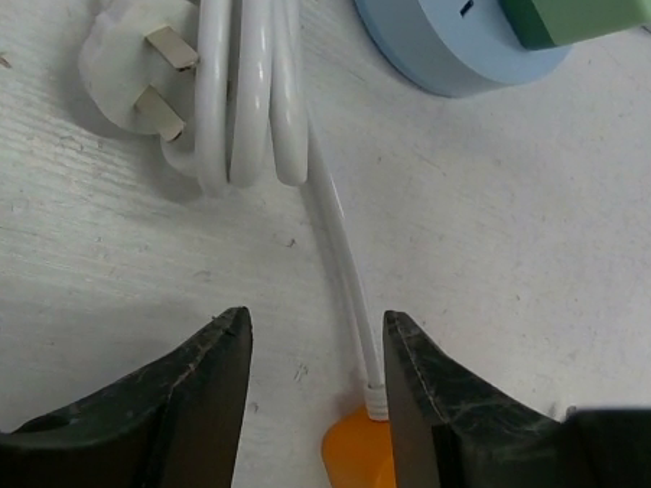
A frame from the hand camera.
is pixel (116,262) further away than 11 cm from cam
yes

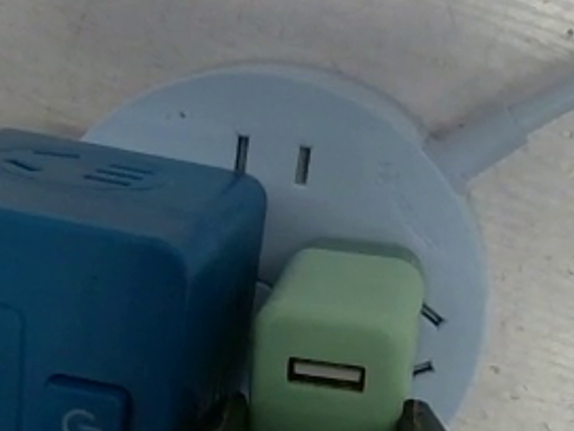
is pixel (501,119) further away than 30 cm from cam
no

